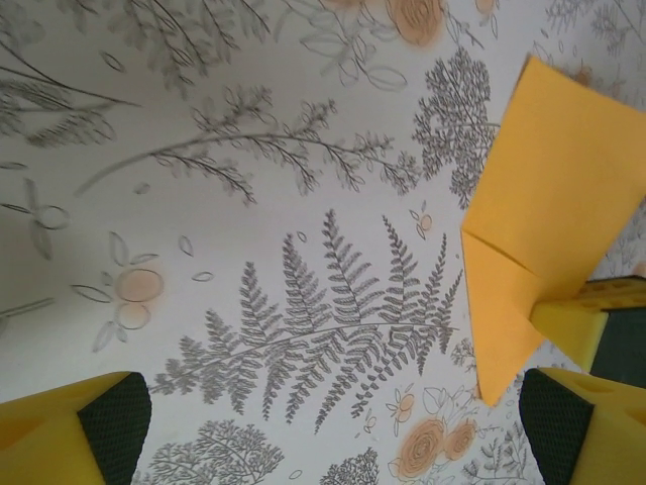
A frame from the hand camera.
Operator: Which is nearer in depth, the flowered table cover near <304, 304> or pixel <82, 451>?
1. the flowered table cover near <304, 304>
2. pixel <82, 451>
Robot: 2. pixel <82, 451>
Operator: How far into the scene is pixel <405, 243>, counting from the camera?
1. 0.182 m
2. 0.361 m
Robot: 1. 0.182 m
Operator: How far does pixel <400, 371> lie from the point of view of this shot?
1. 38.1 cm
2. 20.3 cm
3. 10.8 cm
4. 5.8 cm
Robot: 2. 20.3 cm
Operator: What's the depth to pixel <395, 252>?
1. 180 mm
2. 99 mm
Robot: 1. 180 mm
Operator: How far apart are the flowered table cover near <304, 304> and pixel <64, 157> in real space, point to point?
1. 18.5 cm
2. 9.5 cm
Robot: 2. 9.5 cm
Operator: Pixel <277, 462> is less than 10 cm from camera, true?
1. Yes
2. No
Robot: 2. No
